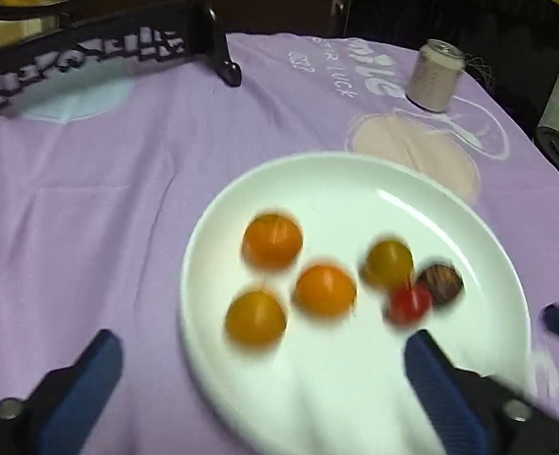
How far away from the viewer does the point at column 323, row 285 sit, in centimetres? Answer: 22.9 cm
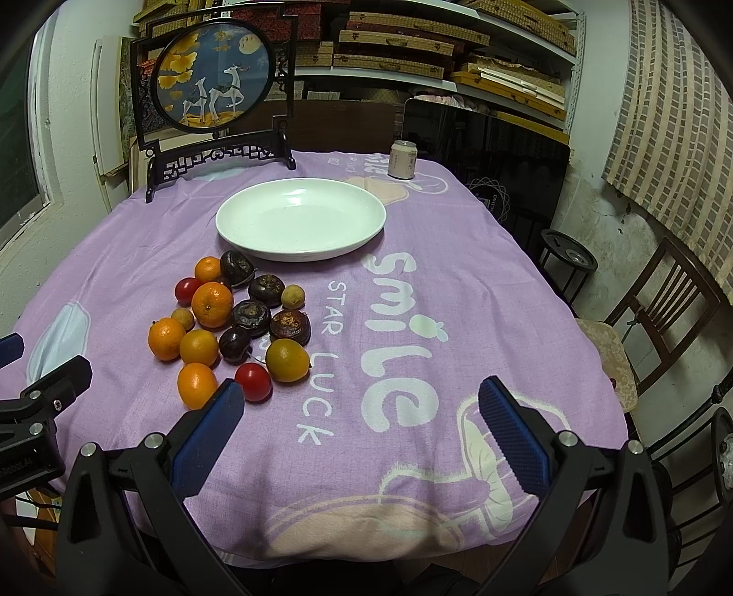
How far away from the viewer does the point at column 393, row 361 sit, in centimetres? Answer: 25.3 cm
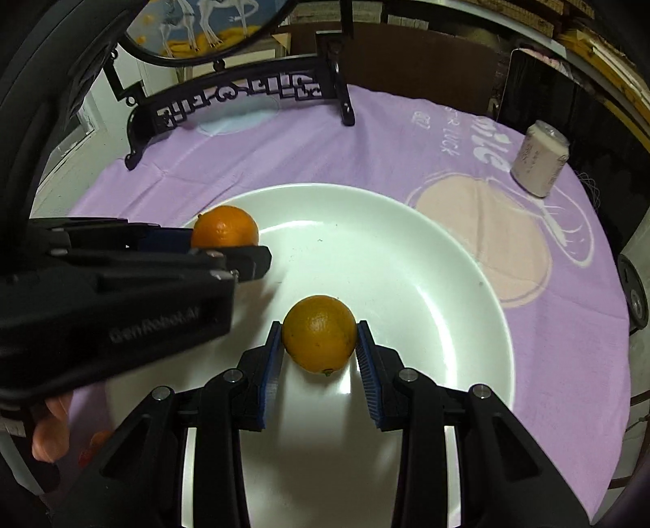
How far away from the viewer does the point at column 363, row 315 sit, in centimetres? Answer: 15.8 cm
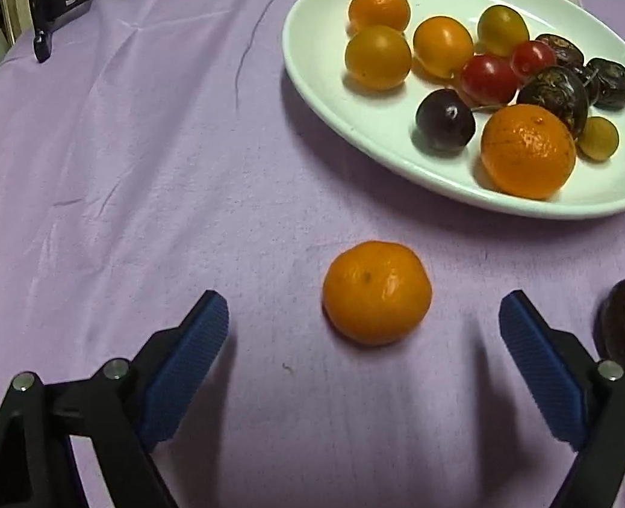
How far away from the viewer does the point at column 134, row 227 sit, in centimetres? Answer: 16.6 cm
